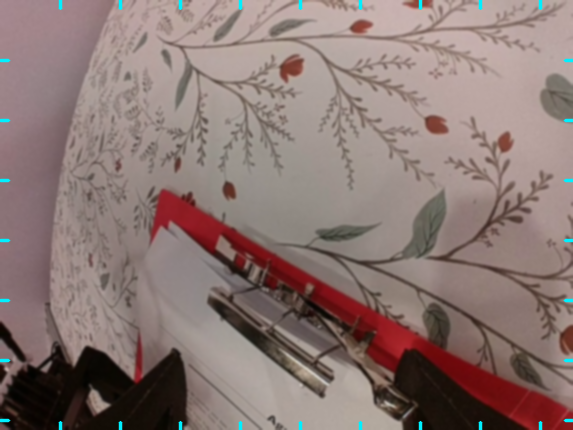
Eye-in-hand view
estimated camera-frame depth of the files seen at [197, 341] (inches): 6.5
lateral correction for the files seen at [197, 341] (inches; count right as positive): -2.1
